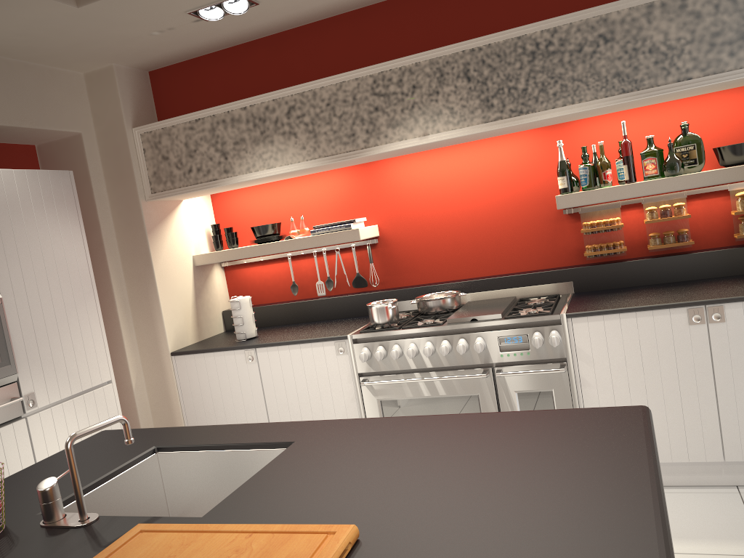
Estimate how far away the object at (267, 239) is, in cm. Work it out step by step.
Endpoints: (254, 241), (283, 236)
Real size ~ 22.0 cm
Size in pixels = sqrt((283 - 254)**2 + (241 - 236)**2) = 29 px
Focal length ~ 640 px
Depth = focal length * real size / size in pixels = 640 * 22.0 / 29 = 485.5 cm
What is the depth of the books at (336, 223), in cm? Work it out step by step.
Endpoints: (312, 228), (366, 219)
Real size ~ 39.1 cm
Size in pixels = sqrt((366 - 312)**2 + (228 - 219)**2) = 55 px
Depth = focal length * real size / size in pixels = 640 * 39.1 / 55 = 455.0 cm
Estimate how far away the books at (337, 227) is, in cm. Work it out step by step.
Endpoints: (310, 231), (365, 222)
Real size ~ 39.3 cm
Size in pixels = sqrt((365 - 310)**2 + (231 - 222)**2) = 56 px
Depth = focal length * real size / size in pixels = 640 * 39.3 / 56 = 449.1 cm
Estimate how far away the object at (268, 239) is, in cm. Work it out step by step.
Endpoints: (254, 241), (283, 236)
Real size ~ 21.9 cm
Size in pixels = sqrt((283 - 254)**2 + (241 - 236)**2) = 29 px
Depth = focal length * real size / size in pixels = 640 * 21.9 / 29 = 483.3 cm
